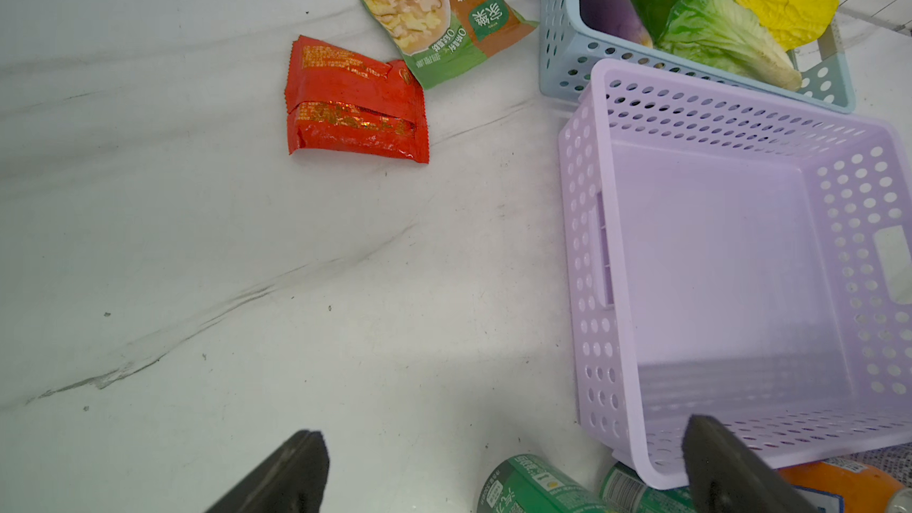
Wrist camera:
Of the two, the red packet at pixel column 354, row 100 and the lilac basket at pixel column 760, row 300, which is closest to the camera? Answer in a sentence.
Comparing how far the red packet at pixel column 354, row 100 and the lilac basket at pixel column 760, row 300 are from the camera, the nearer is the red packet.

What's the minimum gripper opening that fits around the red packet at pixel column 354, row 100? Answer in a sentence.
The red packet at pixel column 354, row 100 is approximately 7.0 centimetres in width.

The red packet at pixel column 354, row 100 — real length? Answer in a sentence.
The estimate for the length of the red packet at pixel column 354, row 100 is 9.8 centimetres.

